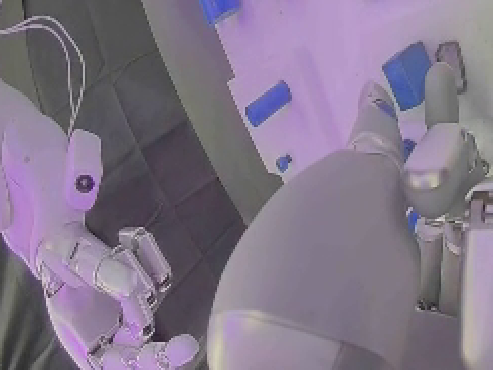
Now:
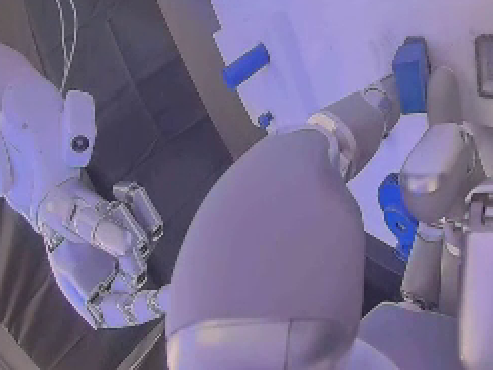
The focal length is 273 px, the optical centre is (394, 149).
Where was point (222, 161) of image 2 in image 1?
[232, 224]
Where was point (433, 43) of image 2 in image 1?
[466, 44]
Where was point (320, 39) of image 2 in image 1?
[346, 67]
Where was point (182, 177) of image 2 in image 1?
[189, 243]
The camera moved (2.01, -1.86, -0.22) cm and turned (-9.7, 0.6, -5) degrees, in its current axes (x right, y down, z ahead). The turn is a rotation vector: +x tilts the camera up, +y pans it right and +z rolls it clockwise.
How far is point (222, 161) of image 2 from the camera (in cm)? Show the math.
In image 1: (232, 224)
Lens distortion: too large to triangulate
Depth: about 115.8 cm
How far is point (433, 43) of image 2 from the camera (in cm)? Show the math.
In image 1: (466, 44)
Lens distortion: too large to triangulate
Depth: about 12.0 cm
